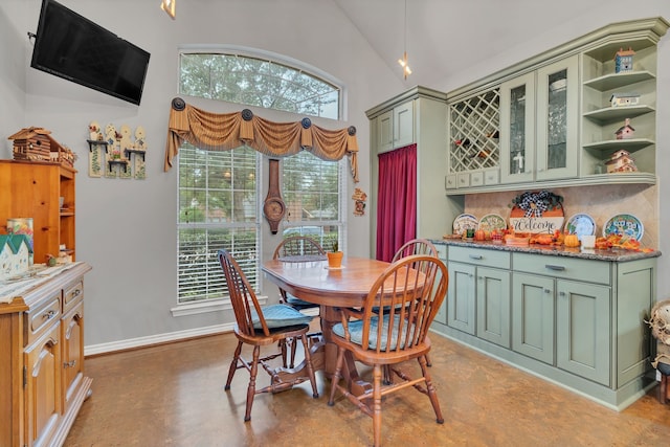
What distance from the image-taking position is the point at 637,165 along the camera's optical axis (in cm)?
246

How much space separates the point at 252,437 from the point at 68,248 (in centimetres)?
184

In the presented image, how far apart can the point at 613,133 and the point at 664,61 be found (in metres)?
0.52

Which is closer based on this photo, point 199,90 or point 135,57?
point 135,57

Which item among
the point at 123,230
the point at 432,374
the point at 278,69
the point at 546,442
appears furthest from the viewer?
the point at 278,69

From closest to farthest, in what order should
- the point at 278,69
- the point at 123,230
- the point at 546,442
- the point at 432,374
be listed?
the point at 546,442
the point at 432,374
the point at 123,230
the point at 278,69

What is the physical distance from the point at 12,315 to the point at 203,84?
2.75 m

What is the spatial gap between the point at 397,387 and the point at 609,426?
1258 mm

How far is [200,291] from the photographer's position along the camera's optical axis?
3.42 m

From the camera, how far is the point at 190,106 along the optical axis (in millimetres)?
3172

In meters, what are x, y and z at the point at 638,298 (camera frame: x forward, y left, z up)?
(2.23, -2.01, -0.50)

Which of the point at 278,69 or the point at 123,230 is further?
the point at 278,69

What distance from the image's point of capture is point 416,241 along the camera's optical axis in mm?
2604

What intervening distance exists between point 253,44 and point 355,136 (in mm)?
1499

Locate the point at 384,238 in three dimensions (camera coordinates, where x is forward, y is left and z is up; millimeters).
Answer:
(4074, -603, -178)

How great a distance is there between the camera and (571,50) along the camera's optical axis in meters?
2.54

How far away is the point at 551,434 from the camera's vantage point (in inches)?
72.4

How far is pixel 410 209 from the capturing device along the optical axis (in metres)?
3.66

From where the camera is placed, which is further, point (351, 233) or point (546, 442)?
point (351, 233)

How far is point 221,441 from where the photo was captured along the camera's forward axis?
5.86 ft

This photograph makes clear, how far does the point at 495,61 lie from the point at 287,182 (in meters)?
2.54

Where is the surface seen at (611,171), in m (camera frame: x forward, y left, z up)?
(2.45, -2.02, 0.38)

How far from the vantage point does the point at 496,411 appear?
2051 mm
